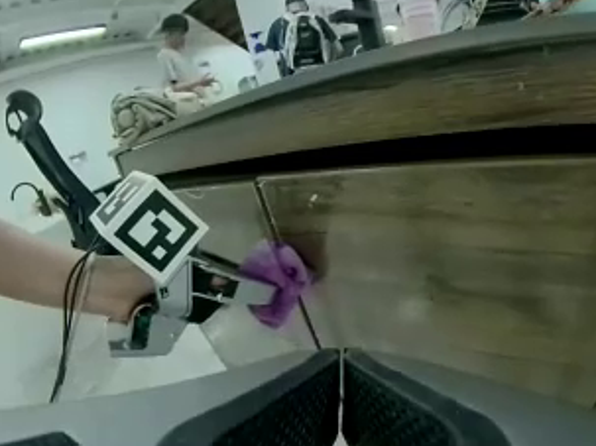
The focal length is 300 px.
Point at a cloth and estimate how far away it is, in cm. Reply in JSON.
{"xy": [282, 279], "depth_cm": 32.5}
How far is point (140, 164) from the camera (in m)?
0.45
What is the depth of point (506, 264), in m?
0.22
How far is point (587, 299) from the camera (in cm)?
19.6
